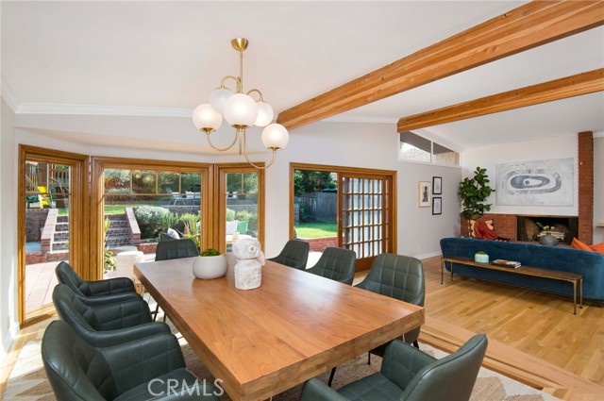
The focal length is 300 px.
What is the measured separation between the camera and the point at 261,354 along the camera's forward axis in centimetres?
115

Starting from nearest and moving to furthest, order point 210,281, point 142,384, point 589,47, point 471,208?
point 142,384, point 210,281, point 589,47, point 471,208

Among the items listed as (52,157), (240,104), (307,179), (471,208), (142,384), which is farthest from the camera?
(471,208)

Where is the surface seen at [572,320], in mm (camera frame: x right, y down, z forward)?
(2908, 1289, 3197)

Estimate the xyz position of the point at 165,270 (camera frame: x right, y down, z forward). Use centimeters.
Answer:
(-116, 59, 252)

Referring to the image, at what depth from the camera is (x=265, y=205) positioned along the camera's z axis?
4395 millimetres

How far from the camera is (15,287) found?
9.42ft

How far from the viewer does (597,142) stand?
5.91 metres

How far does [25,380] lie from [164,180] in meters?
2.63

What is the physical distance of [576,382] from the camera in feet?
6.90

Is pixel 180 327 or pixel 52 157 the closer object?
pixel 180 327

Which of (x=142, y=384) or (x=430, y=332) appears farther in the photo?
(x=430, y=332)

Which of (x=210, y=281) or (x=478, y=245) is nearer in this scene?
(x=210, y=281)

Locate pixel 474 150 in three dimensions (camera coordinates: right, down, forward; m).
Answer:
(4.27, -1.24, 7.36)

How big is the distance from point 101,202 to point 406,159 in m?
5.27

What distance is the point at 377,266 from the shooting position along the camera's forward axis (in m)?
2.35

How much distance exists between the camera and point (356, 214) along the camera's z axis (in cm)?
540

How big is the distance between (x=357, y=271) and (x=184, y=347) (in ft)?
11.2

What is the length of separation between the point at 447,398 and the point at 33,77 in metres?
3.38

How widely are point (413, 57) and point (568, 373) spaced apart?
107 inches

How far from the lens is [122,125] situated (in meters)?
3.25

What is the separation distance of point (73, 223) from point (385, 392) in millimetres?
3923

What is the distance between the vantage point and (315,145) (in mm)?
4695
